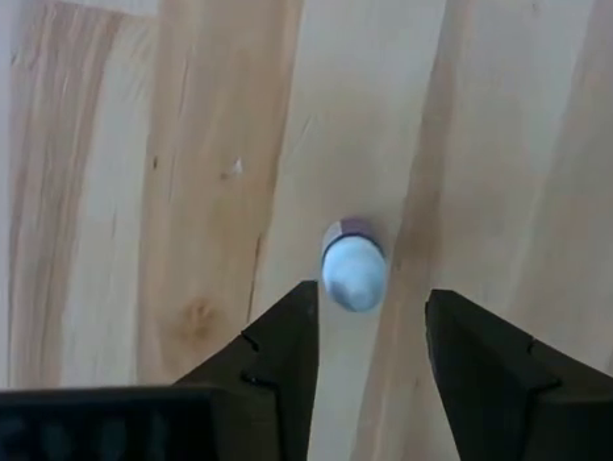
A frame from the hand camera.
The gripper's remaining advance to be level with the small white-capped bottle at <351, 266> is 0.01 m.
